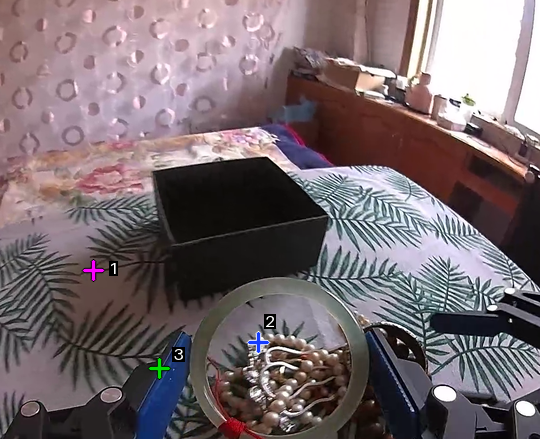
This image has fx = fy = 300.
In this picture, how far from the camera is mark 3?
85 mm
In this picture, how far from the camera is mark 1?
241 mm
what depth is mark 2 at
180 mm
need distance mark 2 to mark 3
105 mm
